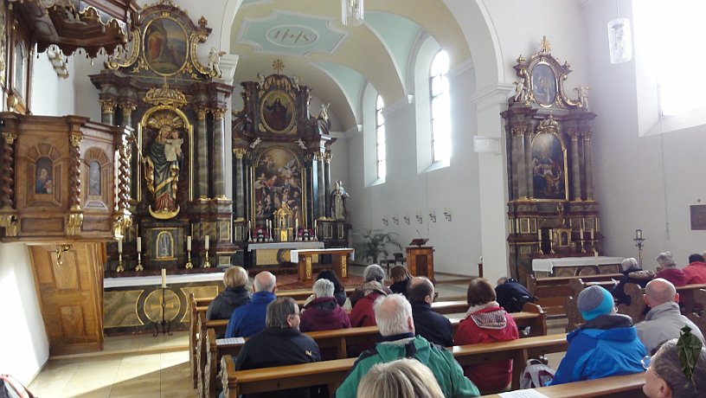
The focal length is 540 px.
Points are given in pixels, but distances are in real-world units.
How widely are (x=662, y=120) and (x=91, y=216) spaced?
10.4 m

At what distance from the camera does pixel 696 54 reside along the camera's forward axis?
1040 centimetres

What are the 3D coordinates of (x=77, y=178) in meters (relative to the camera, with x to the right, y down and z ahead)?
(-2.55, -0.19, 5.04)

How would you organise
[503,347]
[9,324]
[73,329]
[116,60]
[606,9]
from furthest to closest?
[606,9] → [116,60] → [73,329] → [9,324] → [503,347]

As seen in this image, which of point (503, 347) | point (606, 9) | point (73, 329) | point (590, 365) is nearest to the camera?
point (590, 365)

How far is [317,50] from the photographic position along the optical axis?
55.4ft

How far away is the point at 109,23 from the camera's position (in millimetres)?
5289

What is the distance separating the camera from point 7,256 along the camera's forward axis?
5.42 m

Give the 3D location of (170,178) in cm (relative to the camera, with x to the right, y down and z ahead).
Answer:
(-319, -35, 948)

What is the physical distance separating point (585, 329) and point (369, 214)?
54.4ft

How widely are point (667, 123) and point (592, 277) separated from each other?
4.29 metres

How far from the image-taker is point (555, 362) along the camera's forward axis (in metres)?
6.24

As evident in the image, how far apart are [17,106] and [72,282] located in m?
2.52

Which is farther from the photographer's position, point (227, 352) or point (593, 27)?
point (593, 27)

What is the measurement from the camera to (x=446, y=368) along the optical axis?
8.89 feet

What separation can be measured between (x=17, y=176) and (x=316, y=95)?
16658 mm

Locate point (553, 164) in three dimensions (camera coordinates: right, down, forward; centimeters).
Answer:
(422, -72, 1148)

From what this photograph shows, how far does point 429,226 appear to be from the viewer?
1573 cm

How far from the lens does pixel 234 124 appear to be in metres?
16.7

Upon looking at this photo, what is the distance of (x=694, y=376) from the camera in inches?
76.7

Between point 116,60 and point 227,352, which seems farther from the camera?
point 116,60

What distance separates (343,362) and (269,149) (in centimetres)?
1452

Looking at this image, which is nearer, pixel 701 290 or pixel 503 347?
pixel 503 347
